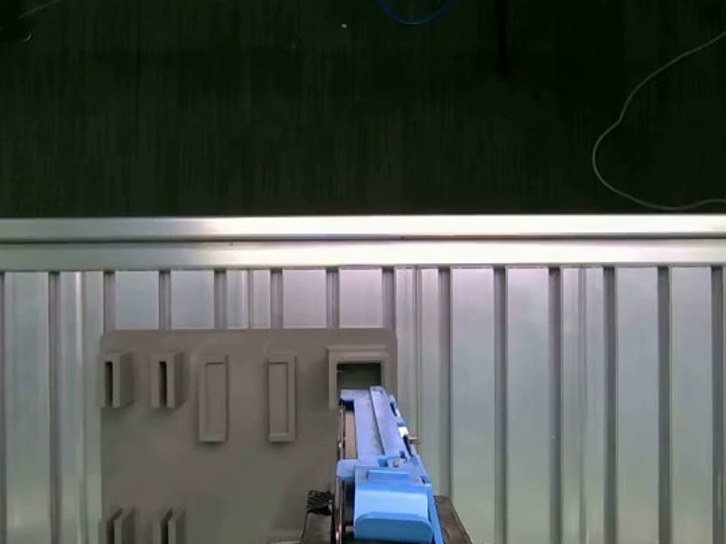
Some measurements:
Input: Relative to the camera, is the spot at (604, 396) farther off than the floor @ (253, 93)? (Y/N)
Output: N
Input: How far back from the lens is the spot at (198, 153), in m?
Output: 1.167
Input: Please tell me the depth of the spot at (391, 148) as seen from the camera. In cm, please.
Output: 119.3
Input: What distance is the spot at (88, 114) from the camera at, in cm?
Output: 116.0
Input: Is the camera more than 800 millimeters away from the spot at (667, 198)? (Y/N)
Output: Y
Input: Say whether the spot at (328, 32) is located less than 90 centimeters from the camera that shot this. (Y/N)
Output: N
